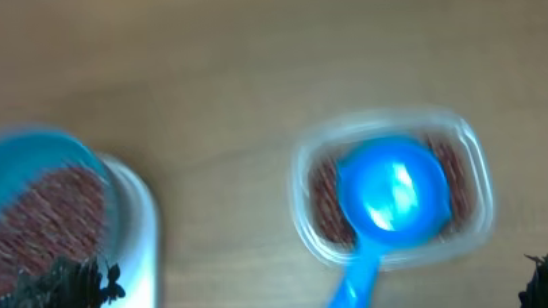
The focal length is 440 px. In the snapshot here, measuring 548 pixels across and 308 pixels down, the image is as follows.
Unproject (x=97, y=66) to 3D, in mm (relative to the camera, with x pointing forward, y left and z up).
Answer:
(526, 204, 102)

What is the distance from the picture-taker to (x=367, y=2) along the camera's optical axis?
48.3 centimetres

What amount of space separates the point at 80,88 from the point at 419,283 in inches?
16.66

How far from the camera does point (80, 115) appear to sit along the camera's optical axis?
512 millimetres

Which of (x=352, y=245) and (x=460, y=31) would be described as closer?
(x=352, y=245)

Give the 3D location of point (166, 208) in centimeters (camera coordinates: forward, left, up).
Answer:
(46.4, 10.8, -5.5)

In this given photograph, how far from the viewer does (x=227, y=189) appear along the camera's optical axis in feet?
1.498

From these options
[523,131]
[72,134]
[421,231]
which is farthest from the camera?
[72,134]

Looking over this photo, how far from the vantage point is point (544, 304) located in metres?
0.086

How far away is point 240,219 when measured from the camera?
1.463 ft

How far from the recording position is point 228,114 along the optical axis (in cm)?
47.8

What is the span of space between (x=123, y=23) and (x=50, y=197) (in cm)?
22.5

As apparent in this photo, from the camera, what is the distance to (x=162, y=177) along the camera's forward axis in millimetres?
473

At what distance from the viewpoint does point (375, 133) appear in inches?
14.52

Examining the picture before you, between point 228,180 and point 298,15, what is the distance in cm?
20.3

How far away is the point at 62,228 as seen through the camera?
0.420 m

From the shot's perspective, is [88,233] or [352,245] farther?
[88,233]

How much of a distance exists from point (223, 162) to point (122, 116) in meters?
0.131

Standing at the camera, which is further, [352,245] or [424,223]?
[352,245]

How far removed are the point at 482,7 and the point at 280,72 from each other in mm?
236

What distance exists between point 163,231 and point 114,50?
0.226m

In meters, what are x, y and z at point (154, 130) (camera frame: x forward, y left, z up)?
(0.490, 0.128, 0.026)

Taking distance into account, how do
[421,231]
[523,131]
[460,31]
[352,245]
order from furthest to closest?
[460,31], [523,131], [352,245], [421,231]
